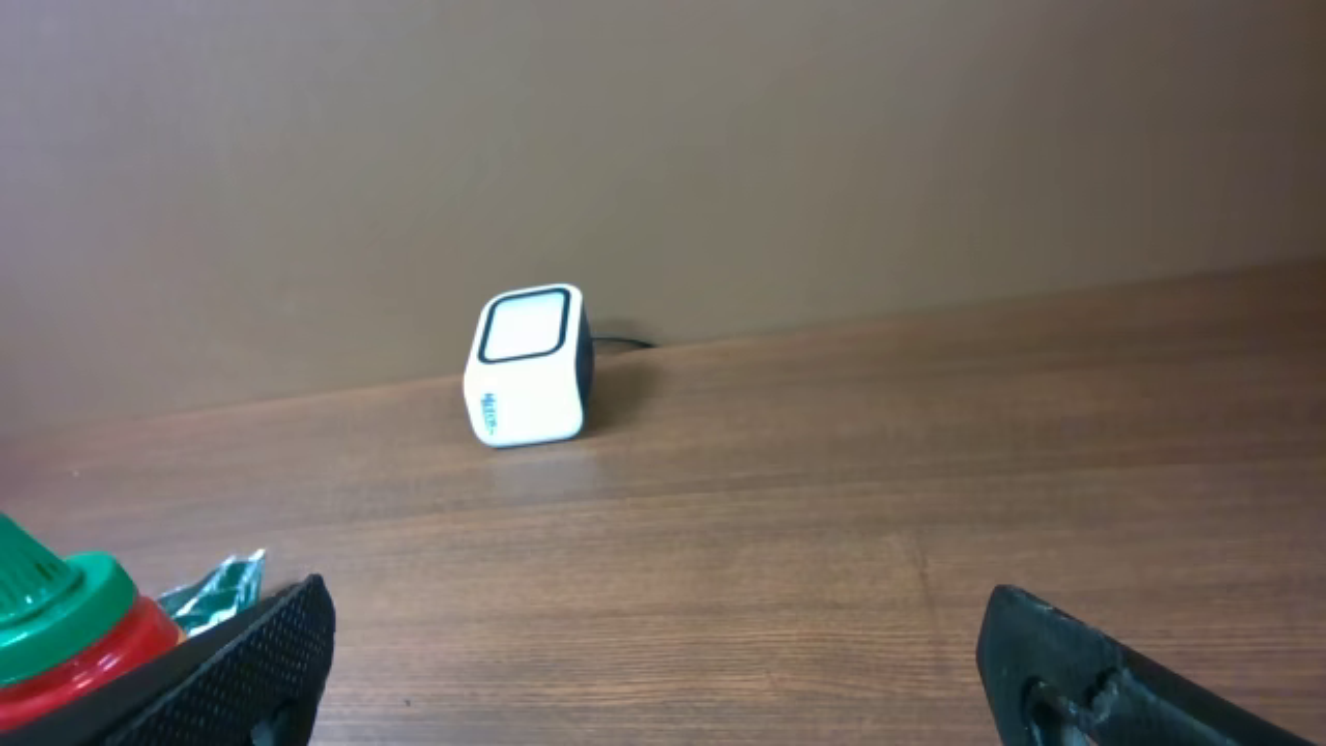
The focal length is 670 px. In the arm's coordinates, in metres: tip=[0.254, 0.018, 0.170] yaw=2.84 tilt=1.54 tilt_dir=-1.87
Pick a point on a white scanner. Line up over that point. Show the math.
White scanner: pixel (527, 367)
Where the gripper would land: below the picture
Error right in the picture ≈ -0.122 m
Error up in the picture ≈ 0.381 m
Picture right, in the arm's axes = (cos(yaw), sin(yaw)) = (cos(2.84), sin(2.84)) = (-0.955, 0.297)
Picture up, in the arm's axes = (-sin(yaw), cos(yaw)) = (-0.297, -0.955)
Move = error right * picture right + error up * picture up = -0.122 * (-0.955, 0.297) + 0.381 * (-0.297, -0.955) = (0.003, -0.400) m
Target = tip + move = (0.254, 0.018) + (0.003, -0.400) = (0.257, -0.382) m
Length of the move = sqrt(0.003^2 + (-0.400)^2) = 0.400 m
Lined up before the move (within 0.02 m)? 0.400 >= 0.02, so no
